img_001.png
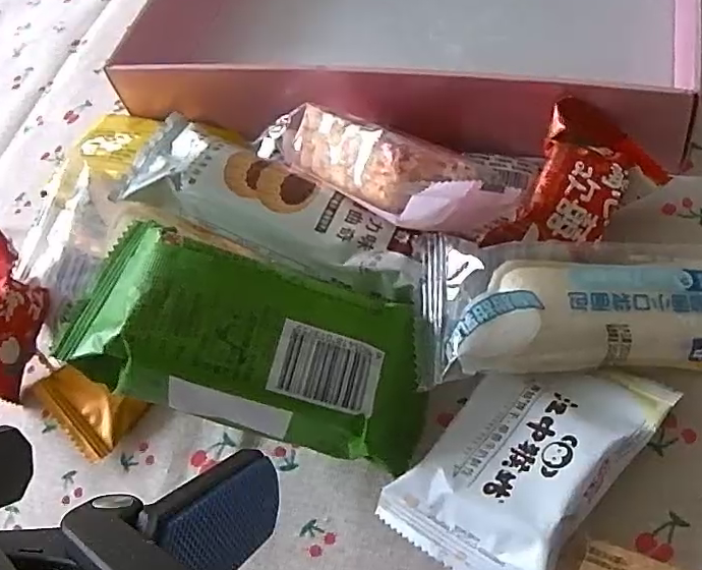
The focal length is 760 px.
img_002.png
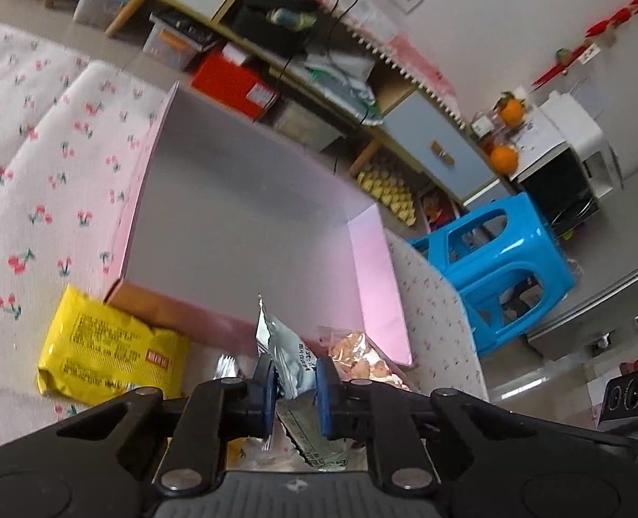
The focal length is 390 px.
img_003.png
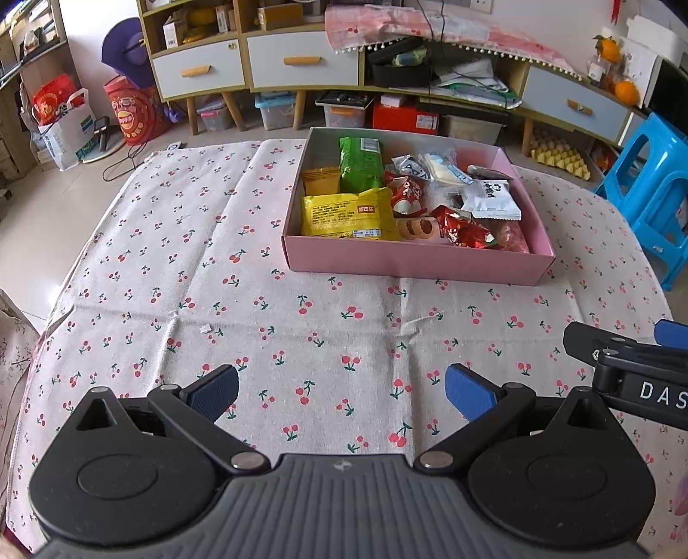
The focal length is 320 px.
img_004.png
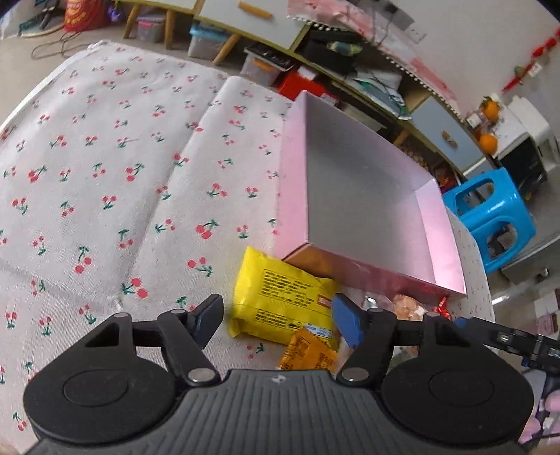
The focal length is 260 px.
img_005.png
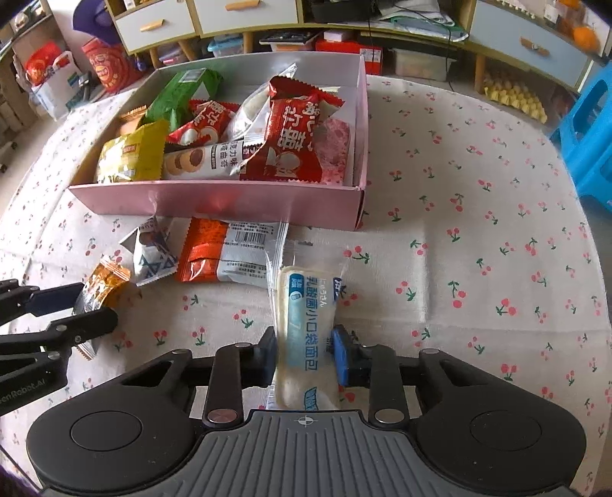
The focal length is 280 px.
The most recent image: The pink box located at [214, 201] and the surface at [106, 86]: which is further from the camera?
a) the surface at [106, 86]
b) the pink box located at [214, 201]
a) the surface at [106, 86]
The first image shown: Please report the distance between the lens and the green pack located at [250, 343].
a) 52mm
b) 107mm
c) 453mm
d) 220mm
d) 220mm
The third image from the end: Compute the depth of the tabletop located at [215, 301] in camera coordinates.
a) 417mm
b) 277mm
b) 277mm
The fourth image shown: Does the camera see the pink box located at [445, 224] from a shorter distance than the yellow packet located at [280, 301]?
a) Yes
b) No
b) No
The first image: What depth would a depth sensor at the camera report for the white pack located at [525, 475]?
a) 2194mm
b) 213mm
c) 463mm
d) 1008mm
b) 213mm
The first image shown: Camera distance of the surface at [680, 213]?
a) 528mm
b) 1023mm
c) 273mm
c) 273mm
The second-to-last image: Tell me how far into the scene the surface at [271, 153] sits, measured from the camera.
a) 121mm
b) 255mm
b) 255mm
